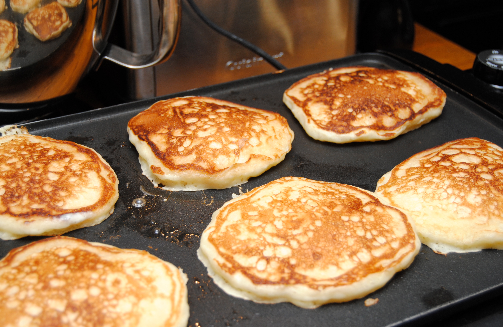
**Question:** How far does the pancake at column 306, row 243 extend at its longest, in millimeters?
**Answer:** about 112 mm

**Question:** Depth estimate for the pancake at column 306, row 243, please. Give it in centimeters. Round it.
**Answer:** about 31 cm

